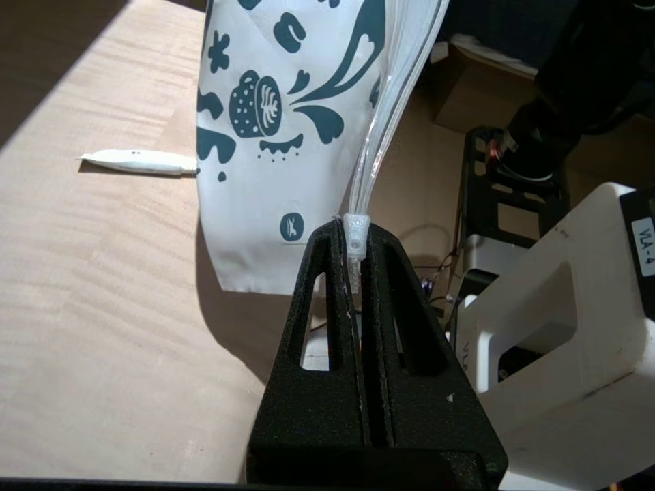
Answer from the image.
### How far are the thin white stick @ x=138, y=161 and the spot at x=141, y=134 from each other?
~3.6cm.

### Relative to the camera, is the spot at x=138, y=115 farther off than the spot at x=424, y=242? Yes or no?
No.

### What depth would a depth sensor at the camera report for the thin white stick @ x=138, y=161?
~27.4cm.

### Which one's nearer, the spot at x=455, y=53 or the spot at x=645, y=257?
The spot at x=645, y=257.

